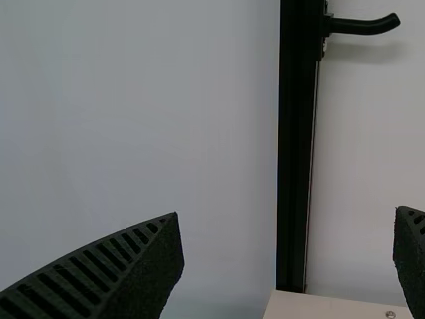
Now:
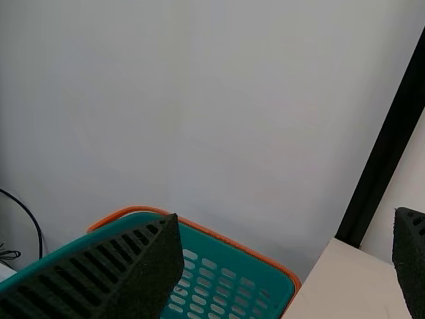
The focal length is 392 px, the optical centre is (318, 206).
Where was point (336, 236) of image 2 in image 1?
[276, 287]
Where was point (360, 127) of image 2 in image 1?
[261, 173]
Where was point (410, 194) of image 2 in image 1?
[336, 221]
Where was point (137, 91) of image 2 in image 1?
[25, 204]
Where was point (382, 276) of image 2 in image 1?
[332, 316]
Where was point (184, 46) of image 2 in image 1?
[53, 146]
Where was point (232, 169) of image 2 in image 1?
hidden
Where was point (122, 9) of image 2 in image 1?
out of view
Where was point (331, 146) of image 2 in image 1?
[240, 199]
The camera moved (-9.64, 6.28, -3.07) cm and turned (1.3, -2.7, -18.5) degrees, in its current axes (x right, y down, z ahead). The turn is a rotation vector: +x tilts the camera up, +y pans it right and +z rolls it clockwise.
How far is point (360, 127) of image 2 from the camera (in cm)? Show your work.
Same point in image 1: (261, 173)
Lens distortion: small
Without the rotation = (261, 173) rotated by (-1.3, 2.7, 18.5) degrees = (291, 169)
Parallax in x = 291 - 360 = -69 px
Pixels from centre = 291 - 318 = -27 px
Depth = (focal length * move right - pixels from centre * move ahead) / parallax = (392 * (-9.64) - (-27) * (-3.07)) / (-69) = (-3778.88 - 82.89) / (-69) = -3861.77 / (-69) = 56.0 cm
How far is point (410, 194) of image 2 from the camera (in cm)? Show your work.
Same point in image 1: (336, 221)
Lens distortion: small
Without the rotation = (336, 221) rotated by (-1.3, 2.7, 18.5) degrees = (347, 238)
Parallax in x = 347 - 410 = -63 px
Pixels from centre = 347 - 318 = 29 px
Depth = (focal length * move right - pixels from centre * move ahead) / parallax = (392 * (-9.64) - 29 * (-3.07)) / (-63) = (-3778.88 - (-89.03)) / (-63) = -3689.85 / (-63) = 58.6 cm
